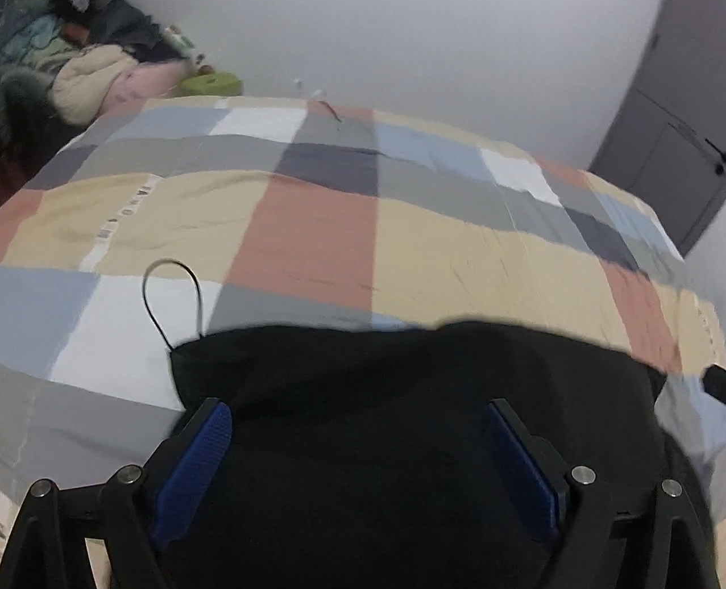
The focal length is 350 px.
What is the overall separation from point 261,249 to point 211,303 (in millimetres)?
105

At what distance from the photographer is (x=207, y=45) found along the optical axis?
131.1 centimetres

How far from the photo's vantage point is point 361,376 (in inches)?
10.65

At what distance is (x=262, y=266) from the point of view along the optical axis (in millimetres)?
426

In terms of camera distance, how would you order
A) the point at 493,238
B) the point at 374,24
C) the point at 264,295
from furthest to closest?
the point at 374,24, the point at 493,238, the point at 264,295

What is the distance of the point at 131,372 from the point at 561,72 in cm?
205.7

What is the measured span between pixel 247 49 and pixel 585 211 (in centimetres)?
162.6

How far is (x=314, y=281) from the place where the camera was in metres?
0.425

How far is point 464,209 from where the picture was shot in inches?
23.54

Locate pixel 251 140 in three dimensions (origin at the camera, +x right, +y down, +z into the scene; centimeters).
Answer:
(-22.0, -30.9, 62.9)

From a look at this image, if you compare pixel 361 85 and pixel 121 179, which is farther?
pixel 361 85

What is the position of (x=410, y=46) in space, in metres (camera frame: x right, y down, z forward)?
(0.231, -1.185, 1.366)

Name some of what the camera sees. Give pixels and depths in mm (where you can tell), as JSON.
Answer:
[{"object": "grey door", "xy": [703, 87]}, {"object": "black garment", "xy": [393, 407]}, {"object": "bed", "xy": [449, 242], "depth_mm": 527}]

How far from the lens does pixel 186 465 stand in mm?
76

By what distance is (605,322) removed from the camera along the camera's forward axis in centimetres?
48.6

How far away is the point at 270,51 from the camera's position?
1383mm

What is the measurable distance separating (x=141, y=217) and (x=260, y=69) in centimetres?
144.4

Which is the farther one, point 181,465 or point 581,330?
point 581,330
